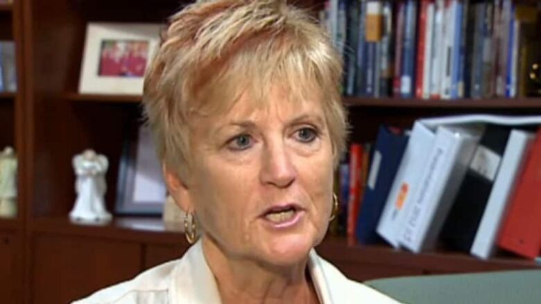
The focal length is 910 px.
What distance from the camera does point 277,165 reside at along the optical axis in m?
1.16

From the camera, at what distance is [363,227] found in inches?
88.8

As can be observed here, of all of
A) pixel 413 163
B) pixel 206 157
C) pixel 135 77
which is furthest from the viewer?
pixel 135 77

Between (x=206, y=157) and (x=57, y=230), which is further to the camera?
(x=57, y=230)

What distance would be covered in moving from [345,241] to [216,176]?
110cm

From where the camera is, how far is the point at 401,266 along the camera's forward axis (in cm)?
213

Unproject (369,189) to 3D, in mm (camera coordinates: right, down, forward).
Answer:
(246, 93, 2262)

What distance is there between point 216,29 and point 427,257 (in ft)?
3.53

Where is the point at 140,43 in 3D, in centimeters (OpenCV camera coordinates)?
(-38, -32, 263)

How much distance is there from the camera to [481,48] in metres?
2.13

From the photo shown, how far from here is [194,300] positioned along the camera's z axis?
126cm

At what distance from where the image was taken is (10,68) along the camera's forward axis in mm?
2652

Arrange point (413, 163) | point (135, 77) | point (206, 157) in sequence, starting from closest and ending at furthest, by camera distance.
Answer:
1. point (206, 157)
2. point (413, 163)
3. point (135, 77)

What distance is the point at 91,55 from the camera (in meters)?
2.62

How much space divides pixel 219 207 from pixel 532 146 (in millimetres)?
1064

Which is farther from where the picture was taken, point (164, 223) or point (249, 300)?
point (164, 223)

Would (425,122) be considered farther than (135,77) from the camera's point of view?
No

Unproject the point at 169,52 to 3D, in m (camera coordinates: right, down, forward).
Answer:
(-0.14, -0.14, 1.23)

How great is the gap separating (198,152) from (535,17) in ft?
3.97

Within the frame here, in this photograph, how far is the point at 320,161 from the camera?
3.96 ft

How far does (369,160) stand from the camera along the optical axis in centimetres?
230

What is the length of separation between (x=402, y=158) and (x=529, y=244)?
36cm

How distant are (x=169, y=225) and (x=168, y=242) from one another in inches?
4.8
